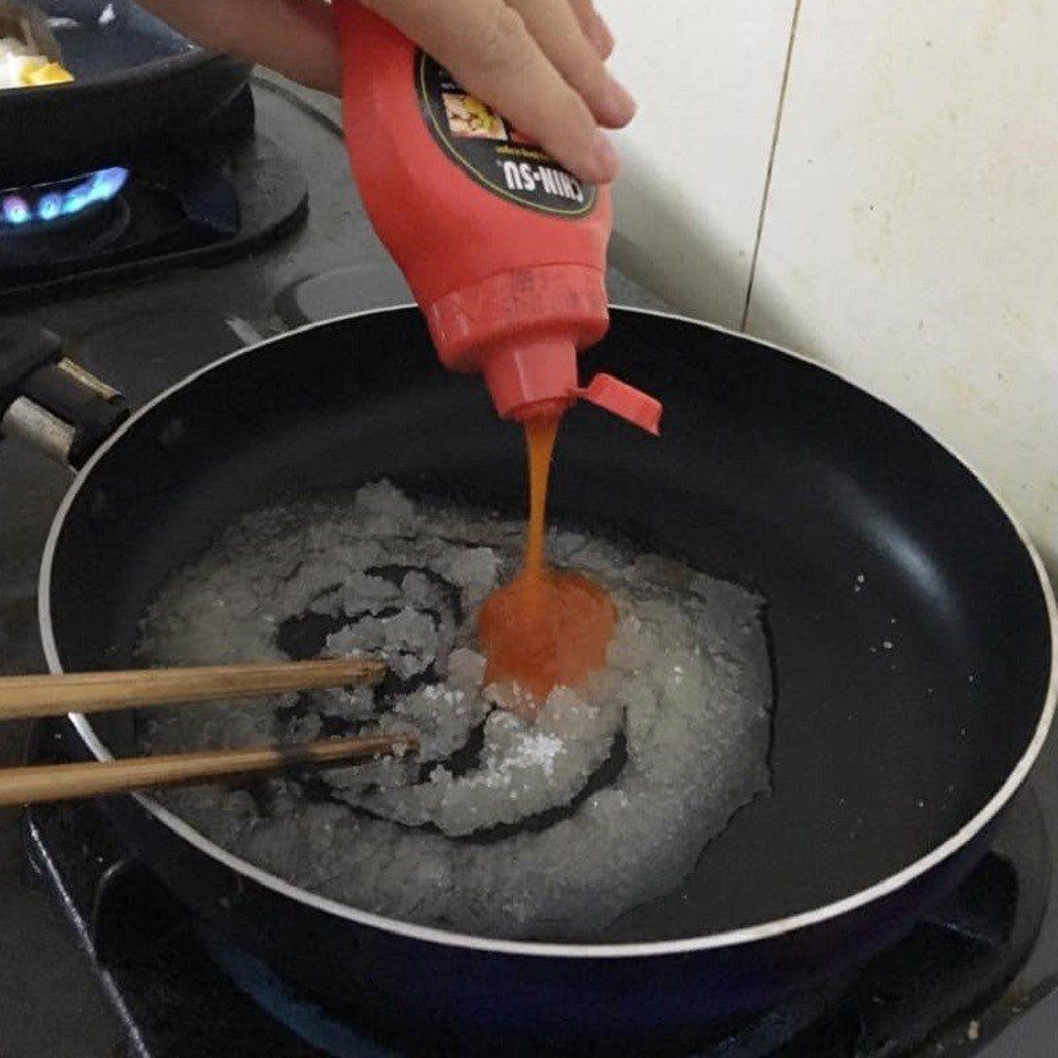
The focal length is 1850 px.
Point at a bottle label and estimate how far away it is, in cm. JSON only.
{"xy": [496, 148], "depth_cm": 40.5}
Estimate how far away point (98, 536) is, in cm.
46.4
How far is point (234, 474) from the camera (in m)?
0.509
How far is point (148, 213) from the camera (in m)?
0.601
